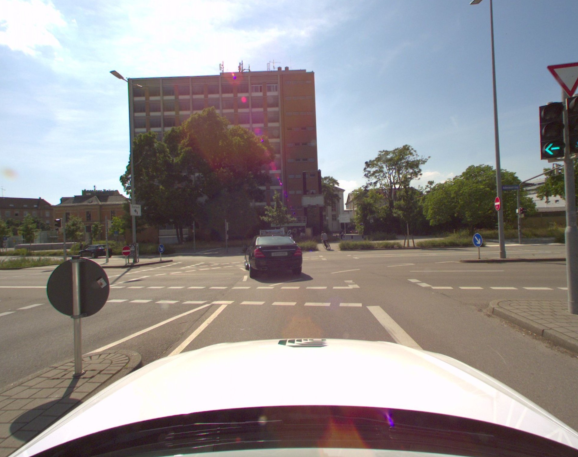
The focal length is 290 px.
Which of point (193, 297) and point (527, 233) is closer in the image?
point (193, 297)

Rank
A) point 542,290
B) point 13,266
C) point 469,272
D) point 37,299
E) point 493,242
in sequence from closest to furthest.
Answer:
point 542,290 → point 37,299 → point 469,272 → point 13,266 → point 493,242

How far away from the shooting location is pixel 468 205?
30645 mm

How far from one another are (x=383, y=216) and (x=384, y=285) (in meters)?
52.7

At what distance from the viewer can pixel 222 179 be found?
3923 centimetres

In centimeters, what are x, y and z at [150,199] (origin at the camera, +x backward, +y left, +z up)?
(-4350, 2016, 412)

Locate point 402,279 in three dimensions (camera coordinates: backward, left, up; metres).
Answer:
(-8.48, -3.33, -1.46)

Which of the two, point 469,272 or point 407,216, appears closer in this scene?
point 469,272

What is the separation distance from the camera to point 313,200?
45604mm

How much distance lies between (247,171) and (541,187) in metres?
41.4

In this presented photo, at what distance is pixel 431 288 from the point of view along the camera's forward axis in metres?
6.98

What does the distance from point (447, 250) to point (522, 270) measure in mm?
12516

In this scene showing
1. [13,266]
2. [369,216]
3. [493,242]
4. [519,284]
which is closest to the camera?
[519,284]

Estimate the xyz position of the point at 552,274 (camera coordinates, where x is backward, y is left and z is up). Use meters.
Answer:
(-8.38, -7.76, -1.33)

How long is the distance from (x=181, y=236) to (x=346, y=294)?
138ft

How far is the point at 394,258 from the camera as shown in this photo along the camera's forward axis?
650 inches

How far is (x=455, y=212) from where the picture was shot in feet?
114

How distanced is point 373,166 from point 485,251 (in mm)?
42201

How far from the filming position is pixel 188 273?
42.8 feet

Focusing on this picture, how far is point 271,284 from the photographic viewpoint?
8845 mm

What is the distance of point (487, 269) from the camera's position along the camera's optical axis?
10.1 m

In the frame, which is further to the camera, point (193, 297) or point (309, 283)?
point (309, 283)

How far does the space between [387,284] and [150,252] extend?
31.9m
